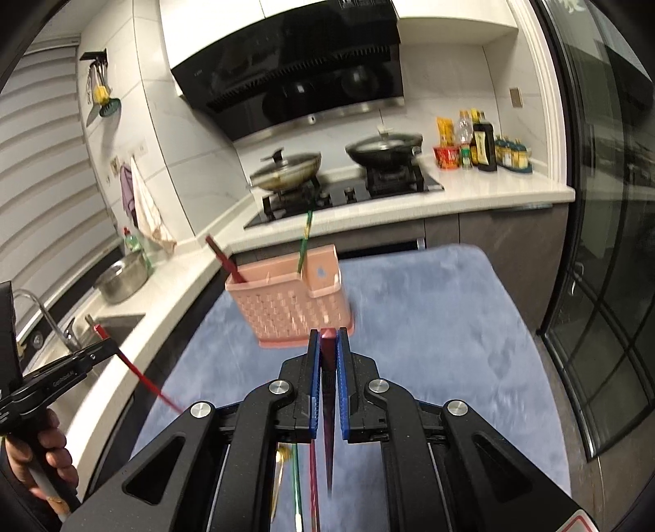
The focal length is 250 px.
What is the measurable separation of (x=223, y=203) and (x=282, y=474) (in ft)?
3.651

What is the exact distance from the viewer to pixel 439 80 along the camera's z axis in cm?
89.3

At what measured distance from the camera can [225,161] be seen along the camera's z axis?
1123mm

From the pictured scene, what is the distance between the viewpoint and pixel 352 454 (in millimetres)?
260

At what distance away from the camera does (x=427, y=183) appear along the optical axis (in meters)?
0.844

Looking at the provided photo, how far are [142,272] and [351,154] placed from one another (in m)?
0.939

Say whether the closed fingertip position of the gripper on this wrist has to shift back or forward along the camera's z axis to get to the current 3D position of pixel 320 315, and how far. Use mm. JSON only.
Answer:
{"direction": "forward", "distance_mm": 283}

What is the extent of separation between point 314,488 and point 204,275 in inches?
26.30

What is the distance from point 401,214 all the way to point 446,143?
660 mm

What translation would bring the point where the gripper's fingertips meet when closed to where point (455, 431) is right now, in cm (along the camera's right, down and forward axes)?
(3.5, 0.8, -7.4)

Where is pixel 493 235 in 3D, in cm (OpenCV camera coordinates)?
(56.6, -13.8, 73.3)

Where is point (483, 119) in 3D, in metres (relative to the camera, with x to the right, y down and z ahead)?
(0.638, -0.645, 0.759)

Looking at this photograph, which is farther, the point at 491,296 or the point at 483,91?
the point at 483,91

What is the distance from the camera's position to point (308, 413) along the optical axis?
70 mm

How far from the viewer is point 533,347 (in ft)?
0.949

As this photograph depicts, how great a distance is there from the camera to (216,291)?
77.6 cm

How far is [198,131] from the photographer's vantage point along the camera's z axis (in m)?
0.902

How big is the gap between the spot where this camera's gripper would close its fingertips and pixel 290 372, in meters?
0.041

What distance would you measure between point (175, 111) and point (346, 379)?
115.9 cm

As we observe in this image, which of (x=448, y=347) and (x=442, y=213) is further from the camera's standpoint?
(x=442, y=213)

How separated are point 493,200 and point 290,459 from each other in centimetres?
84.4

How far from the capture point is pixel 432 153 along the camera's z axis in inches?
44.01

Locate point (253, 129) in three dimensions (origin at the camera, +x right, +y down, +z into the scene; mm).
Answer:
(-377, -726, 1076)

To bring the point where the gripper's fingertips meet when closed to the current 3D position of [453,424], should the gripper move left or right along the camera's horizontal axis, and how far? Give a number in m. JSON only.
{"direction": "right", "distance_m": 0.035}

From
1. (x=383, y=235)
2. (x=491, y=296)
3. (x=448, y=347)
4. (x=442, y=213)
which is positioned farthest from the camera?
(x=383, y=235)

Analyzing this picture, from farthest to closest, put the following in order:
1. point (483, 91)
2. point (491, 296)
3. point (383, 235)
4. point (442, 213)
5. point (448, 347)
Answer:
point (483, 91), point (383, 235), point (442, 213), point (491, 296), point (448, 347)
